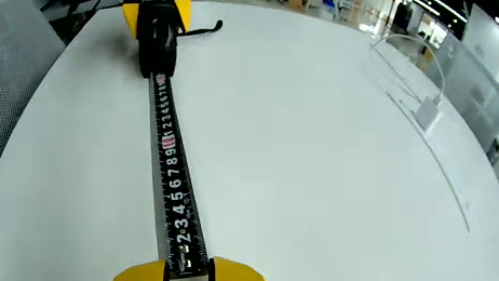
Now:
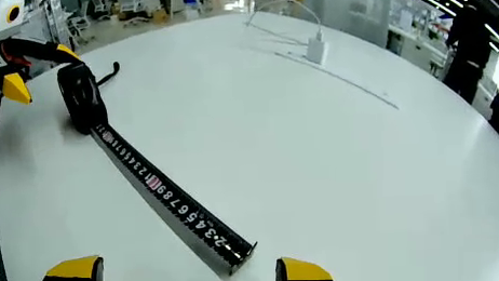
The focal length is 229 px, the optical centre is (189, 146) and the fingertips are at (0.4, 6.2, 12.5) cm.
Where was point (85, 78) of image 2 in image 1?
[165, 19]
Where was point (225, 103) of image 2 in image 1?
[306, 116]
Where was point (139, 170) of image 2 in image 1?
[165, 123]
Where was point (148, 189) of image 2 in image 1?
[159, 145]
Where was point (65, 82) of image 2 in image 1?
[142, 15]
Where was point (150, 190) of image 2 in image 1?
[160, 147]
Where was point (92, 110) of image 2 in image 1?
[161, 55]
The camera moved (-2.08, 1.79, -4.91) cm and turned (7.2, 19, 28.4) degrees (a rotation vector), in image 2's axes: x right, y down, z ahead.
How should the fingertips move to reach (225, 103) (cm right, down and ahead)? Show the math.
Match in image 1: (306, 116)
Lens distortion: too large to triangulate
Depth by eye ~ 31.1 cm
Right of the camera = (x - centre x) * depth / focal length = (225 - 189) * 31.1 / 229 = 4.9 cm
Down from the camera = (y - centre y) * depth / focal length = (103 - 146) * 31.1 / 229 = -5.8 cm
From the fingertips = (right, down, depth) - fingertips = (4.9, -5.8, 31.1) - (0.4, 6.2, 12.5) = (4.5, -12.0, 18.6) cm
Would closing now pinch that exact spot? no
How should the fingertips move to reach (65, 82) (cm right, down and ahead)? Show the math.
Match in image 1: (142, 15)
Lens distortion: too large to triangulate
Depth by eye ~ 26.2 cm
Right of the camera ~ -16.4 cm
Down from the camera ~ -8.4 cm
From the fingertips = (right, down, depth) - fingertips = (-16.4, -8.4, 26.2) - (0.4, 6.2, 12.5) = (-16.8, -14.6, 13.7) cm
Would closing now pinch that exact spot? no
